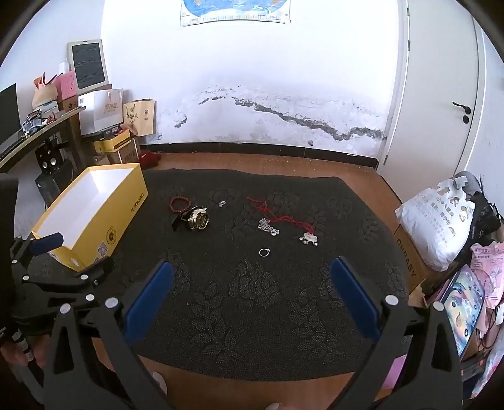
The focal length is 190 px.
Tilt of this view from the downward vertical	51 deg
